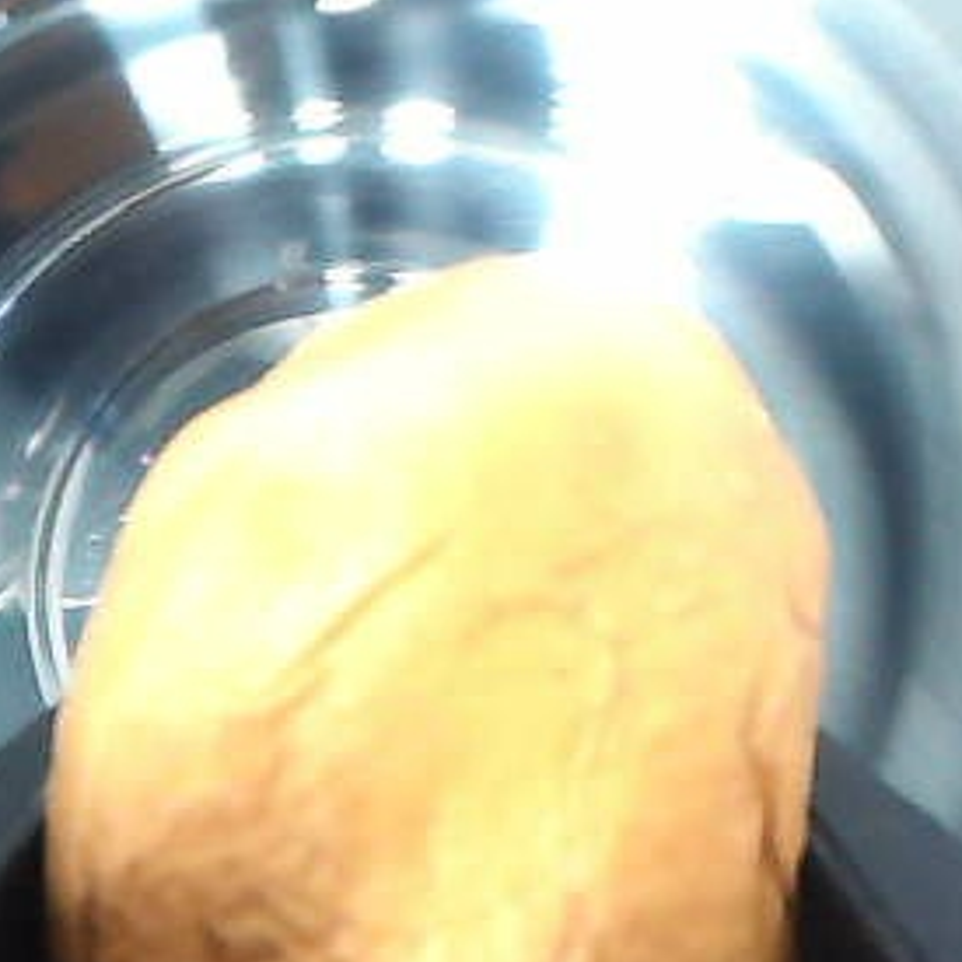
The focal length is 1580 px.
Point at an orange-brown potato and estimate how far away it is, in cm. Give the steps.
Location: (435, 760)
Opposite edges: (59, 722), (811, 744)
Size in pixels = sqrt((811 - 59)^2 + (744 - 722)^2) = 752 px
Real size ≈ 4.5 cm
Distance = focal length * real size / size in pixels = 1580 * 4.5 / 752 = 9.5 cm
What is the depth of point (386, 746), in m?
0.086
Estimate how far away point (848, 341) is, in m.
0.268
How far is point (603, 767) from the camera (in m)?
0.088
